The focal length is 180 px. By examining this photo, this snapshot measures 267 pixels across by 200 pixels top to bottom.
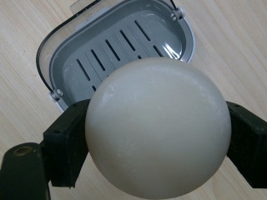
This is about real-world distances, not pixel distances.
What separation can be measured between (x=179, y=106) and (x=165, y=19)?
0.388 feet

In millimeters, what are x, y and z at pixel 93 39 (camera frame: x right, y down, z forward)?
(-38, -56, 170)

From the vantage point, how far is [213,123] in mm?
74

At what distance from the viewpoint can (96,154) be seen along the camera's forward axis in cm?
8.2

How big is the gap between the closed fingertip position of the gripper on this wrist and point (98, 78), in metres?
0.08

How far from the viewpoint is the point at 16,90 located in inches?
7.87

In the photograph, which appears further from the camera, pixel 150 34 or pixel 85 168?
pixel 85 168

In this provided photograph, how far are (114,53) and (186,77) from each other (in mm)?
110

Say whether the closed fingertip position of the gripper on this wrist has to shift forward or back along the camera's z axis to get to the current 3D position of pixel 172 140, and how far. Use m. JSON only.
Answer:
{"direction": "back", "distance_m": 0.038}

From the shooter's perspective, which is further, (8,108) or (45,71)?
(8,108)

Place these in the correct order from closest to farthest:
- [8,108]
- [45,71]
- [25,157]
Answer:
[25,157], [45,71], [8,108]

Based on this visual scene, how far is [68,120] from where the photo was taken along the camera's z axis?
0.249 feet

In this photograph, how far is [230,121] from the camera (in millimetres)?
79

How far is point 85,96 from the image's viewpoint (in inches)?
6.88

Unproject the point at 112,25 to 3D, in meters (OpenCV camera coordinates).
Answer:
(-0.020, -0.069, 0.168)

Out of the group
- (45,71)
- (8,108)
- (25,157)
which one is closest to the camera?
(25,157)

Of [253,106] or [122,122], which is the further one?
[253,106]

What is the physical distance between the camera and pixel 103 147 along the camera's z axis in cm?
7.9

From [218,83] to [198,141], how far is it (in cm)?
14.8

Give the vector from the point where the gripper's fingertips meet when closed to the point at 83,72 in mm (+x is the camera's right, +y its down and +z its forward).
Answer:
(-58, -33, 60)

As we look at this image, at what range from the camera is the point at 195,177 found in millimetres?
77

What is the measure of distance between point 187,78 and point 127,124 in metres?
0.03

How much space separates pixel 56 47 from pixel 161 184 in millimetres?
140

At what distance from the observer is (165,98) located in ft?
0.24

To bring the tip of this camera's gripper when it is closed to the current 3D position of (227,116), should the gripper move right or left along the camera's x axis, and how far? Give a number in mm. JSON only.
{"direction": "right", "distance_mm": 29}

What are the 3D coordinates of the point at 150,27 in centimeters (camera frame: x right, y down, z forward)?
(1.6, -6.7, 16.7)

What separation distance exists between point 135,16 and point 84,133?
0.13m
